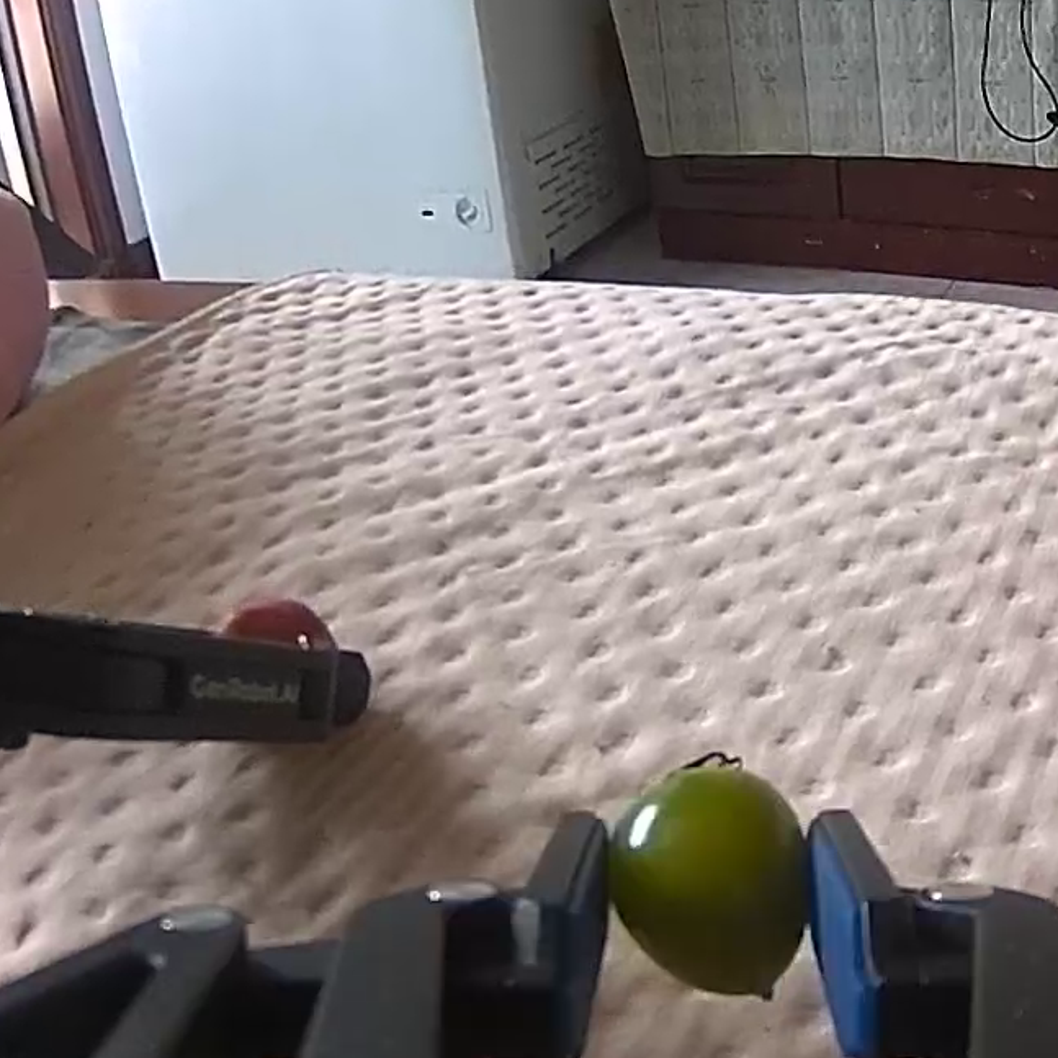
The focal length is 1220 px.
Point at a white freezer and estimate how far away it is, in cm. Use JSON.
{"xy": [355, 30], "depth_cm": 168.5}
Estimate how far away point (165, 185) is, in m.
1.994
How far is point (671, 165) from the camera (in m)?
1.872
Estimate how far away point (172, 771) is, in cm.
29.5
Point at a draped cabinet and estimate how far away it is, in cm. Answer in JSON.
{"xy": [1009, 62], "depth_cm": 154.4}
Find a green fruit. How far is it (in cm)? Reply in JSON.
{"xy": [707, 896], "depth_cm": 12.8}
